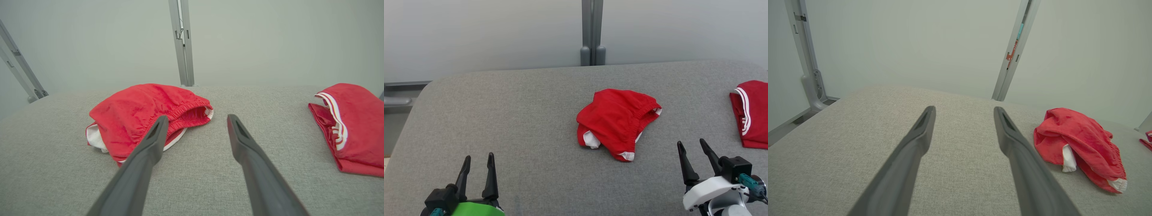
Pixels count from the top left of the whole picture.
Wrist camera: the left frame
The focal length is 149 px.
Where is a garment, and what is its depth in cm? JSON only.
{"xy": [141, 117], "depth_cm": 24.2}
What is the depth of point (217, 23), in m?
0.62
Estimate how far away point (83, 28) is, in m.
0.71
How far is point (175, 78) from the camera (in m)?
0.79
